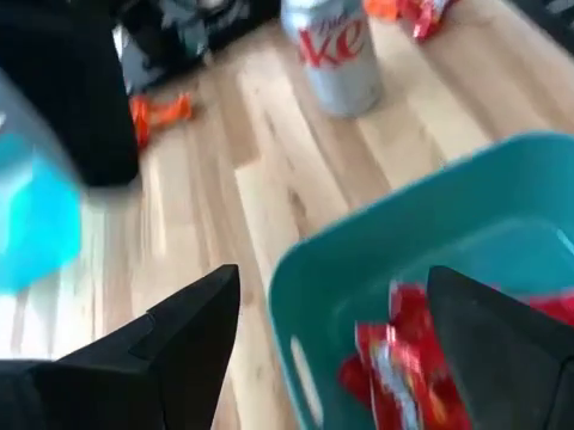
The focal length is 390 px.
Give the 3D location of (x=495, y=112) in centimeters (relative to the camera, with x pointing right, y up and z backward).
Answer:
(17.9, 8.7, -32.3)

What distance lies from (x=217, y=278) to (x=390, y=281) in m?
0.216

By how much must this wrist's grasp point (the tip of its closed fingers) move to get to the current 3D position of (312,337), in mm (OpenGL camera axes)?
(3, -63, -153)

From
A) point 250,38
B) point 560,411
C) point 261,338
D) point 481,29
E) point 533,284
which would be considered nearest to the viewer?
point 560,411

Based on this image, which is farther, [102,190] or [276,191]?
[276,191]

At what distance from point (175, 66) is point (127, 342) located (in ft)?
1.680

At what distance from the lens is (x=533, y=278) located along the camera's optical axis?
0.827ft

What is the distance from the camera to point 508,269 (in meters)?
0.261

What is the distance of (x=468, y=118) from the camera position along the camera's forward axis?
0.331 metres

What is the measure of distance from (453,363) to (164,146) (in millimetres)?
438

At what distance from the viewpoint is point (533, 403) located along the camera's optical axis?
6.4 cm

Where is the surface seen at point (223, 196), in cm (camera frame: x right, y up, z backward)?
(-6.4, 1.9, -39.6)

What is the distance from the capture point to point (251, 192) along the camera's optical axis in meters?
0.384

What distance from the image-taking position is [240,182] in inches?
15.61

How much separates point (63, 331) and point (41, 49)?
14.84 inches

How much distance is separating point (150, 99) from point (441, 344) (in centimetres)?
51.5

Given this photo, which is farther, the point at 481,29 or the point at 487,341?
the point at 481,29

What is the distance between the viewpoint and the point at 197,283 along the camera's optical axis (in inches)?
3.58

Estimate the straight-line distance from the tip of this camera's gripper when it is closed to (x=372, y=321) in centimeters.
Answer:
18.6

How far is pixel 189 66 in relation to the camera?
514 mm

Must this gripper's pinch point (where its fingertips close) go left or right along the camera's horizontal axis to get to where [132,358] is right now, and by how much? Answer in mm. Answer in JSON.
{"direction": "left", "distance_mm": 38}

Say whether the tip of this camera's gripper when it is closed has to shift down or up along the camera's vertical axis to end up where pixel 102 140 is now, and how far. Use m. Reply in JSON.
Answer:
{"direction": "up", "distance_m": 0.036}

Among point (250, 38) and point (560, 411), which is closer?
point (560, 411)

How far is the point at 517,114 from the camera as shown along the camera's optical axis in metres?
0.315

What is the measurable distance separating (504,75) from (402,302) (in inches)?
9.03

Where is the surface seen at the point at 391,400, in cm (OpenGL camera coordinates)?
(6.7, -11.9, -24.2)

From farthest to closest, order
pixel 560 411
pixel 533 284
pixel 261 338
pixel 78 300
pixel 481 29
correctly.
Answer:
pixel 78 300 > pixel 481 29 > pixel 261 338 > pixel 533 284 > pixel 560 411
